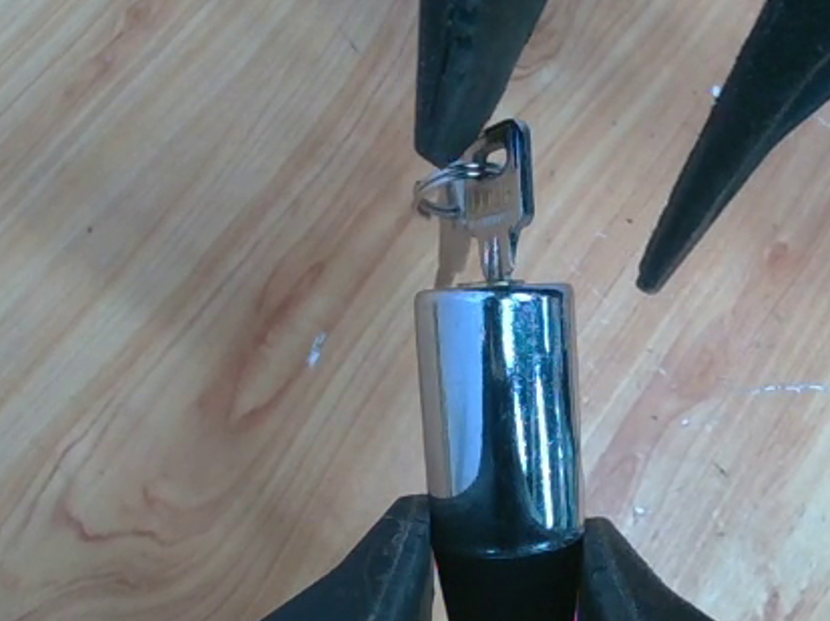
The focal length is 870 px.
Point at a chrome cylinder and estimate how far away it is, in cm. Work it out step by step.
Location: (493, 330)
Opposite edges: (492, 284), (508, 555)
Apparent span = sqrt((508 - 492)^2 + (555 - 284)^2) = 271 px
Physical span: about 4.0 cm
Distance from the camera = focal length * physical span / apparent span = 870 * 4.0 / 271 = 12.8 cm
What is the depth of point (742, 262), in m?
0.265
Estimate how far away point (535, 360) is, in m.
0.126
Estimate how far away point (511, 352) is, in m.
0.125
